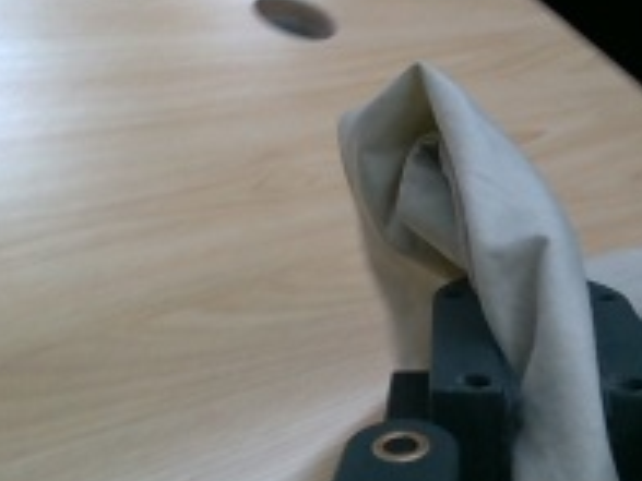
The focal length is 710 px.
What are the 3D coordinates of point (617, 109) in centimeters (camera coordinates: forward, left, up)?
(47.7, -20.7, 9.3)

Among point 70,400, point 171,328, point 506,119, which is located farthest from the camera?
point 506,119

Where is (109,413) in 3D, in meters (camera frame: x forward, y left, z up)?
(0.228, 0.062, -0.053)

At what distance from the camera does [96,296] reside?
0.260 meters

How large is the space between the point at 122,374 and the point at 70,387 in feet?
0.050

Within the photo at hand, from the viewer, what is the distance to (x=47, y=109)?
0.326 m

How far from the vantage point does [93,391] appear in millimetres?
233

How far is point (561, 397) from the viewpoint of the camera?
0.077 meters

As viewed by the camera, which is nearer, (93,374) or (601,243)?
(93,374)

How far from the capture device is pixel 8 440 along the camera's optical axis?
0.216 metres

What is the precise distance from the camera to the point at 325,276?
29.2cm

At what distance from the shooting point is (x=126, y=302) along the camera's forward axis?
0.260 m

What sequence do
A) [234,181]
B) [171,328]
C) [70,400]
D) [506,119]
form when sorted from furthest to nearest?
[506,119]
[234,181]
[171,328]
[70,400]

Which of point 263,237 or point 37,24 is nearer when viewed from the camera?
point 263,237

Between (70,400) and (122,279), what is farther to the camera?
(122,279)

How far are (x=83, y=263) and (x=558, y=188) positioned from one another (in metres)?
0.245

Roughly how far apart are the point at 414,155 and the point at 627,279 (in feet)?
0.823

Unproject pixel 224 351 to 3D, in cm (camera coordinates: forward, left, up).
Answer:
(25.4, 3.2, -3.9)

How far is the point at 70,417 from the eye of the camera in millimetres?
225

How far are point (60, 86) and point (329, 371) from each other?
17.8cm

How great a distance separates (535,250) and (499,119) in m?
0.347

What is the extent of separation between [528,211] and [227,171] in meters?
0.238

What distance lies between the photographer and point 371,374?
261 millimetres
